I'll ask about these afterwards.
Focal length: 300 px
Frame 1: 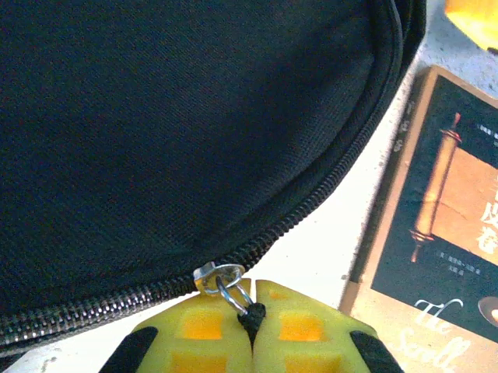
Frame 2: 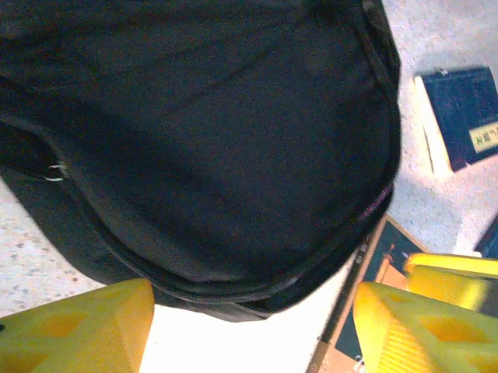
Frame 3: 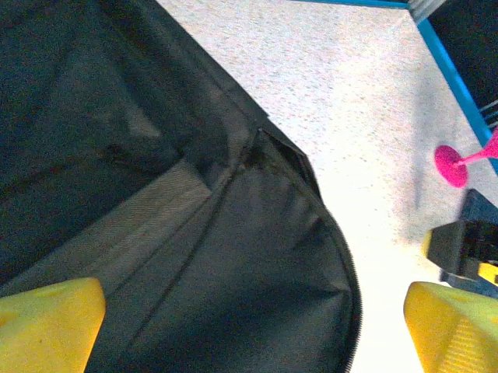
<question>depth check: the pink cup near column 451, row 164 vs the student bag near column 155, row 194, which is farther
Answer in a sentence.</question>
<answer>Measured from the camera, the farther of the pink cup near column 451, row 164 and the student bag near column 155, row 194 is the pink cup.</answer>
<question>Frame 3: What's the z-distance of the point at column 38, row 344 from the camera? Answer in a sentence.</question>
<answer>Along the camera's viewing axis, the point at column 38, row 344 is 0.068 m out.</answer>
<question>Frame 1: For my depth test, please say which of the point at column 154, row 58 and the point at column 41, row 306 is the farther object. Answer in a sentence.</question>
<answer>Between the point at column 154, row 58 and the point at column 41, row 306, the greater distance from the camera belongs to the point at column 154, row 58.</answer>
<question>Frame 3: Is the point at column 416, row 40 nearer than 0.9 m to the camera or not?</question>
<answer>yes</answer>
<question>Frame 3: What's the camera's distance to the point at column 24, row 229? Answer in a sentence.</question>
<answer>Looking through the camera, the point at column 24, row 229 is about 0.174 m away.</answer>
